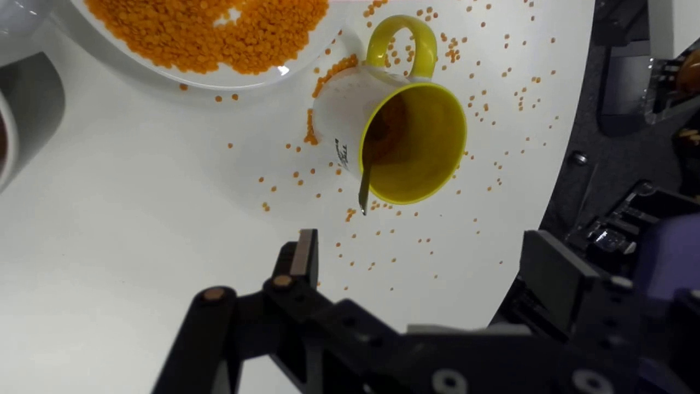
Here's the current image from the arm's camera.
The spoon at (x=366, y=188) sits 22.8 cm from the camera.
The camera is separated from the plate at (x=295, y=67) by 27.0 cm.
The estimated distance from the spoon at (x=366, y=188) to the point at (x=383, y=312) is 25.3 cm.
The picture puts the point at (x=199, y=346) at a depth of 8.6 cm.
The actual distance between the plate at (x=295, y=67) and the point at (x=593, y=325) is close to 23.9 cm.
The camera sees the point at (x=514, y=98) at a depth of 38.9 cm.
